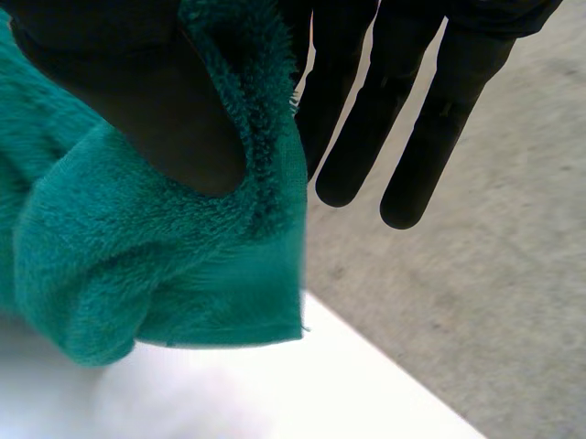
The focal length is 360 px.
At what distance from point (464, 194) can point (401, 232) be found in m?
0.126

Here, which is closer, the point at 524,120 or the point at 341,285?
the point at 524,120

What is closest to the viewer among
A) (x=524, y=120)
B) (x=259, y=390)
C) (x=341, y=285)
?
(x=259, y=390)

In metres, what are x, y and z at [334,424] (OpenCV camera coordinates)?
(0.057, 0.264, 0.453)

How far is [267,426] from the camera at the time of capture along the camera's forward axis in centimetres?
39.4

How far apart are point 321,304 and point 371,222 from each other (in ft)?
0.626

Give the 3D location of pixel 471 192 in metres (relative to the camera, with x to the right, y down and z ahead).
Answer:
(0.311, -0.041, 0.616)

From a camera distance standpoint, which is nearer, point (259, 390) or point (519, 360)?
point (259, 390)

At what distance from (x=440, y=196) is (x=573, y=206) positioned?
0.645ft

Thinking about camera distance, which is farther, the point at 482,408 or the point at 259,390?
the point at 482,408

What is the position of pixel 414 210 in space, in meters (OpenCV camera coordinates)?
(0.043, -0.002, 0.124)

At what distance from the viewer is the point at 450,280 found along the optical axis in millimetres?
642

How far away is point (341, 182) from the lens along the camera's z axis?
136mm

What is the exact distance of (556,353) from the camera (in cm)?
59.2

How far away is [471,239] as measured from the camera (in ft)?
2.045

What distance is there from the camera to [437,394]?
66.7cm

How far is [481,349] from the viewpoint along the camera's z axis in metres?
0.633

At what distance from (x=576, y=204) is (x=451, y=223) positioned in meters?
0.184

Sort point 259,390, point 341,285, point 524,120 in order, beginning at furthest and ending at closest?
1. point 341,285
2. point 524,120
3. point 259,390

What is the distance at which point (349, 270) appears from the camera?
70.8 cm

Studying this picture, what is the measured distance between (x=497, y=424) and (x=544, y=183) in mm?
430

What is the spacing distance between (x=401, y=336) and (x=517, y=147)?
38.8cm

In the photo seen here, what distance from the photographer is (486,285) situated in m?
0.621
